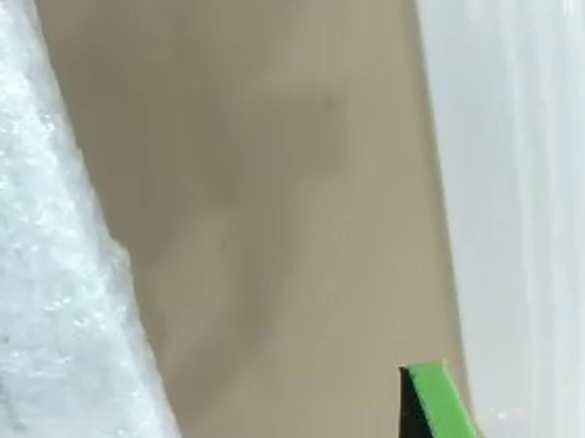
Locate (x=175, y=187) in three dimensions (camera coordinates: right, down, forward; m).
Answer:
(-0.038, -0.010, 0.244)

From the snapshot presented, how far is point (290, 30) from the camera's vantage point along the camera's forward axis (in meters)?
0.243

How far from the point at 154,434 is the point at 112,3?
0.126 metres

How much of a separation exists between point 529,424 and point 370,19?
151mm

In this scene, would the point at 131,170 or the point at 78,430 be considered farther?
the point at 131,170

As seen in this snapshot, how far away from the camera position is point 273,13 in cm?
23.9

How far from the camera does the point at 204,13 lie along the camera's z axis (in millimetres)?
230

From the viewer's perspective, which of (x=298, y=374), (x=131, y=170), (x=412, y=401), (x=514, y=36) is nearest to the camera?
(x=412, y=401)

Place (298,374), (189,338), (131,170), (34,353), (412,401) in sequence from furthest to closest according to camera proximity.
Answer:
(298,374) → (189,338) → (131,170) → (34,353) → (412,401)

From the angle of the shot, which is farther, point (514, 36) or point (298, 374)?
point (298, 374)

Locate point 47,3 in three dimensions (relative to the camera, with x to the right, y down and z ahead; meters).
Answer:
(-0.071, -0.064, 0.210)

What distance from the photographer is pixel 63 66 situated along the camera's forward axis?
0.218m

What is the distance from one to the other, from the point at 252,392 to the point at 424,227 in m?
0.090

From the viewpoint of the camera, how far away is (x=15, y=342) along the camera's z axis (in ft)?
0.520

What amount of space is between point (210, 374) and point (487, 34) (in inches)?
5.94

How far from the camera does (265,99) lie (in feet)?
0.812

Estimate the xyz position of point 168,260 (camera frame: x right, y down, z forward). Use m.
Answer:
(-0.041, 0.014, 0.252)

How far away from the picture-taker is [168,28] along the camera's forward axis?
0.227 meters

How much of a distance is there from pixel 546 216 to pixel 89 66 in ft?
0.463

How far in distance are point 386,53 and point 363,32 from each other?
12 mm

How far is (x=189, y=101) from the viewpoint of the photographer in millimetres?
237

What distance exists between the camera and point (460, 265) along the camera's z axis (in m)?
0.288
